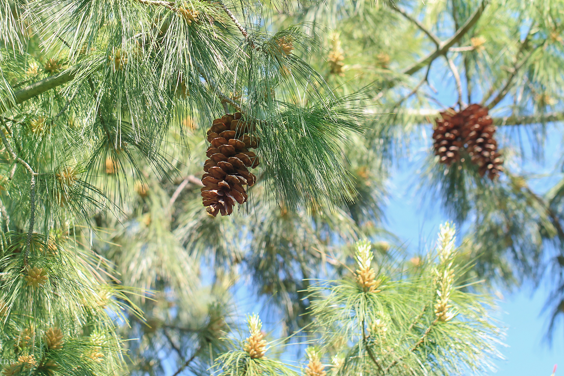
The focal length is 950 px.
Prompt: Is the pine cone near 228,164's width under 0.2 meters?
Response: yes

